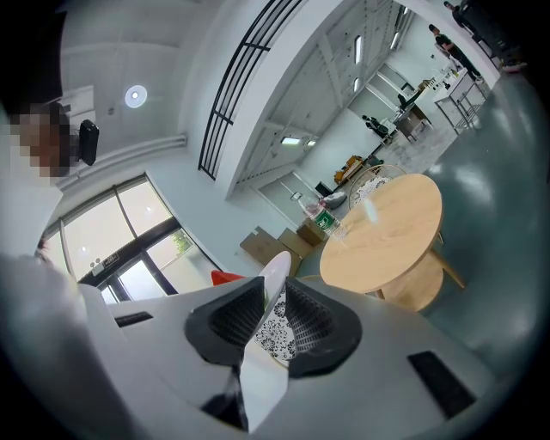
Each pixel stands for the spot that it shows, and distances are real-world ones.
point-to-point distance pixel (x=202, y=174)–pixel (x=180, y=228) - 1.5 metres
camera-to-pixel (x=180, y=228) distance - 2.4 metres
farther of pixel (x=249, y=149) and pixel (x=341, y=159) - pixel (x=341, y=159)
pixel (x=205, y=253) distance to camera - 2.3 metres
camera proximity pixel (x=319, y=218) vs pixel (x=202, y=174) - pixel (x=319, y=218)
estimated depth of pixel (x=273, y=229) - 3.3 metres
